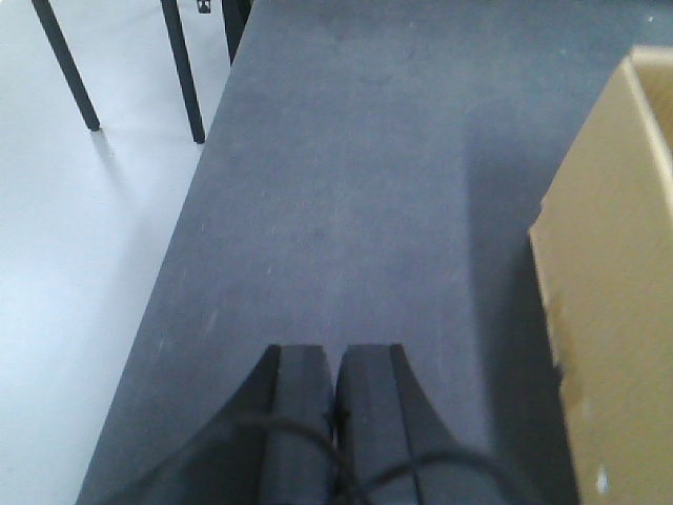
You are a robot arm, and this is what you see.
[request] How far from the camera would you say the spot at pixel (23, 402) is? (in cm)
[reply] 121.7 centimetres.
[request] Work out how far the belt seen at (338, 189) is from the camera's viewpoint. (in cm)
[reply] 54.1 centimetres.
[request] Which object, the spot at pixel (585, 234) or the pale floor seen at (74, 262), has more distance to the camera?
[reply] The pale floor seen at (74, 262).
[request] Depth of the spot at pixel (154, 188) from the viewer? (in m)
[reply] 1.589 metres.
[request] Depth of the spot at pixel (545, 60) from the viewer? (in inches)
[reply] 26.8 inches.
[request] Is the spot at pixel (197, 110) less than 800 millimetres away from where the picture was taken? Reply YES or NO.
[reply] NO.
